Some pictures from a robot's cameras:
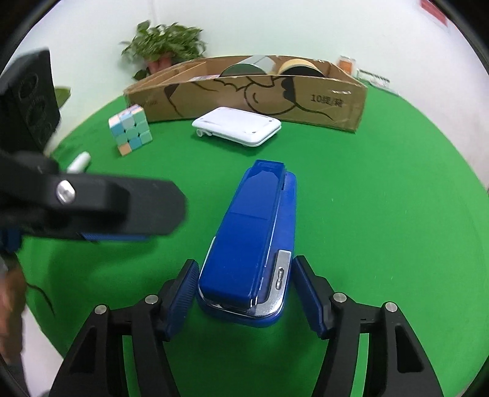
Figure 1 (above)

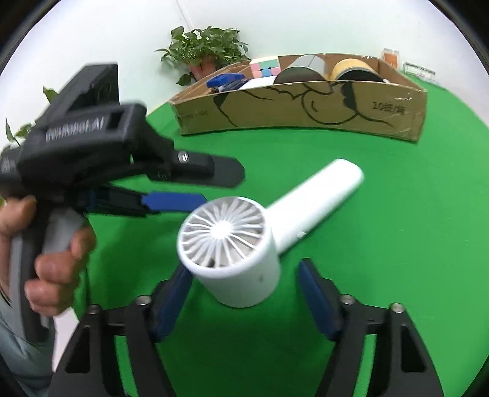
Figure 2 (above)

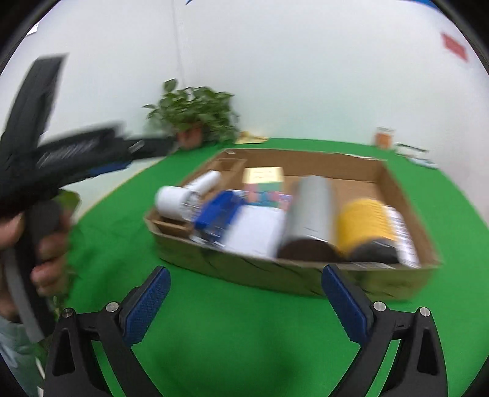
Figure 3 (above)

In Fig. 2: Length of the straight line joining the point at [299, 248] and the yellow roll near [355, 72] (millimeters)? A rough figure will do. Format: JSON {"estimate_mm": 227}
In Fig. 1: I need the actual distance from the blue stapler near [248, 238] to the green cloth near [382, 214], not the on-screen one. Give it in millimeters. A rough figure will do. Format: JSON {"estimate_mm": 141}
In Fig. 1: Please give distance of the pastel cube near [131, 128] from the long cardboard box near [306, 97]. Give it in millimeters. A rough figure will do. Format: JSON {"estimate_mm": 262}
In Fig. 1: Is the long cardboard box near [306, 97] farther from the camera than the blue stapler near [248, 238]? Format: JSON {"estimate": true}
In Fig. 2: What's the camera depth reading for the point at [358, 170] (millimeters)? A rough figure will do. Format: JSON {"estimate_mm": 146}
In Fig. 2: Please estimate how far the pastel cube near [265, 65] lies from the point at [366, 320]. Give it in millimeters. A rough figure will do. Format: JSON {"estimate_mm": 397}
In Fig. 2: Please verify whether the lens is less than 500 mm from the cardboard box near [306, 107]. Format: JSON {"estimate": true}
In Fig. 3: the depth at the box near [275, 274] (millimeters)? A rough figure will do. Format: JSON {"estimate_mm": 214}
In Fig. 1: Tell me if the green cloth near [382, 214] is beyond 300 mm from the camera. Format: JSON {"estimate": false}
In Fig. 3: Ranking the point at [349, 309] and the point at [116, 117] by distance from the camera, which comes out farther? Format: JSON {"estimate": "point at [116, 117]"}
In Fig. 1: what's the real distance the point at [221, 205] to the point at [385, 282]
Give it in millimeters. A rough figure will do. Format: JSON {"estimate_mm": 157}
